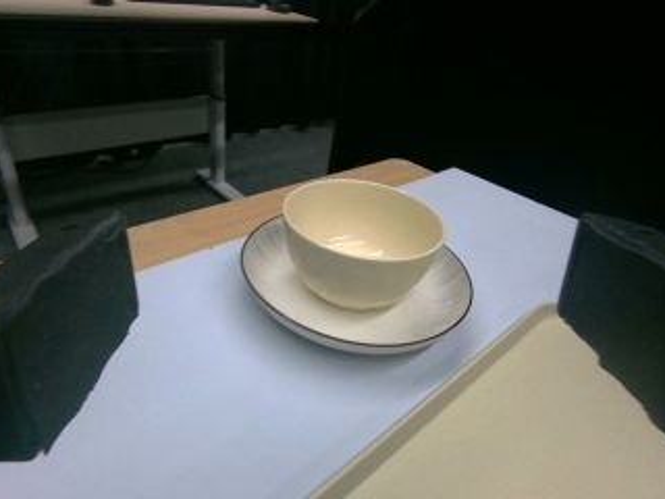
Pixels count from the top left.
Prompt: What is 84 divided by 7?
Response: It is 12

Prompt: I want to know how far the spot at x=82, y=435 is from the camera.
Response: 9.4 inches

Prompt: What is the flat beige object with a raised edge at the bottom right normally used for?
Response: It is normally used for carrying or holding food and dishes.

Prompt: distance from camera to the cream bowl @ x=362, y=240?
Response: 15.6 inches

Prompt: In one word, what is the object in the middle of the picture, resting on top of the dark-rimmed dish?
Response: Bowl

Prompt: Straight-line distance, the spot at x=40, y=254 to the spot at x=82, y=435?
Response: 8.8 inches

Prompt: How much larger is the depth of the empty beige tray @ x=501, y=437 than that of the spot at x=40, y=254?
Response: 8.3 inches

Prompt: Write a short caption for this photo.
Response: A cream bowl sits on a dark-rimmed white plate beside a beige tray.

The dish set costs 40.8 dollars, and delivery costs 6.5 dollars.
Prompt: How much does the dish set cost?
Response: The dish set costs 40.8 dollars.

